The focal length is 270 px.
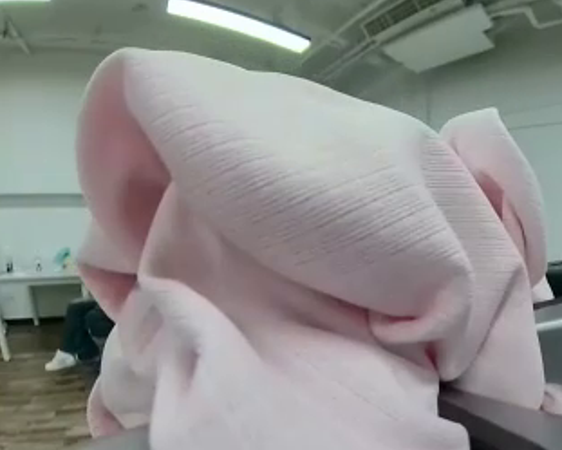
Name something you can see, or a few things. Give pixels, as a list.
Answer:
- table (0, 279)

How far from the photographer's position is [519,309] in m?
0.070

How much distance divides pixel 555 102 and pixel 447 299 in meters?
2.591

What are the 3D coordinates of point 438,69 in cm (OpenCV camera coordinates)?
(158.6, -175.6, 244.0)

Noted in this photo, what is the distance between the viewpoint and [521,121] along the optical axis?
1.626 meters

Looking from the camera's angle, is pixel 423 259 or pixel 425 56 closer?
pixel 423 259

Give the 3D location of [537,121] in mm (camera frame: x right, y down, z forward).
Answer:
(1953, -910, 1498)

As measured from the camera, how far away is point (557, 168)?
135.1 cm

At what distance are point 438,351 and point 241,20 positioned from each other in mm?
2659

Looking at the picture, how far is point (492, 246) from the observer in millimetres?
74

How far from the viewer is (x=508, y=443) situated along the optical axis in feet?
0.132

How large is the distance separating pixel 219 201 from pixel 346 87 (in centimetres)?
430.7

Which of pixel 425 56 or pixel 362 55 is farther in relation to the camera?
pixel 362 55

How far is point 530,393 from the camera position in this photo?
6.1cm

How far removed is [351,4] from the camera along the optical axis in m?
2.338

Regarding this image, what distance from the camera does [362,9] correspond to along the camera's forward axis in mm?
2192

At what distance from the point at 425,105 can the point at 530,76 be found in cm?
115.5
